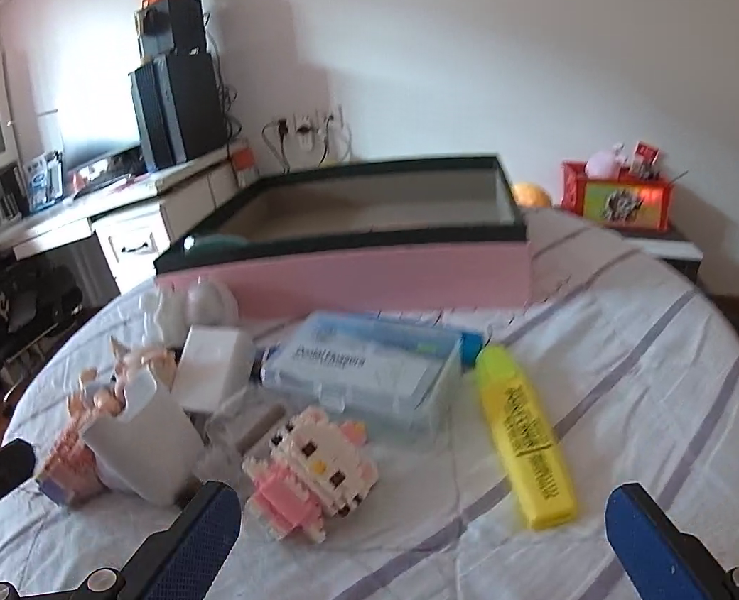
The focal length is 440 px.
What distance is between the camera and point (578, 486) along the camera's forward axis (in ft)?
0.49

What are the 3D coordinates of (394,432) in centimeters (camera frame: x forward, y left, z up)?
(19.4, -1.1, -6.0)

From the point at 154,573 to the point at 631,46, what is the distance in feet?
5.21

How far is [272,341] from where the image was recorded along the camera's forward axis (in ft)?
0.94

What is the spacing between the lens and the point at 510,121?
50.82 inches

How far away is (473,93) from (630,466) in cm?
136.3

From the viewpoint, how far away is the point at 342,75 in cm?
133.3

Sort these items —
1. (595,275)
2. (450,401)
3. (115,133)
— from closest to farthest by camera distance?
(450,401)
(595,275)
(115,133)

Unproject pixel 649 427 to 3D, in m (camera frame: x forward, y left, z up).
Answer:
(0.167, -0.130, -0.056)

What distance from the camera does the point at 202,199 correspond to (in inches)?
49.95

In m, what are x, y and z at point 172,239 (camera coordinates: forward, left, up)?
(1.142, 0.556, 0.183)

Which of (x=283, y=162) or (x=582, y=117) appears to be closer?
(x=582, y=117)

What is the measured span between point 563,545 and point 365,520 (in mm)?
78

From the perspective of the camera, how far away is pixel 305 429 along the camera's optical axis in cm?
16.6

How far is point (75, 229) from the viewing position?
1169mm

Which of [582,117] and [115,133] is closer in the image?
[582,117]

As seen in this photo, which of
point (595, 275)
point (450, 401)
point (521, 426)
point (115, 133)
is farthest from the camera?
point (115, 133)

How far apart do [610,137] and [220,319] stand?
4.604 ft

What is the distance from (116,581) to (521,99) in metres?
1.48

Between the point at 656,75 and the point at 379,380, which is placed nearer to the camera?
the point at 379,380

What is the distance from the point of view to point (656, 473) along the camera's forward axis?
14.4 centimetres

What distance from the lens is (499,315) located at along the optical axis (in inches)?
10.68

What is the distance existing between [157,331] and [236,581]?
188 millimetres
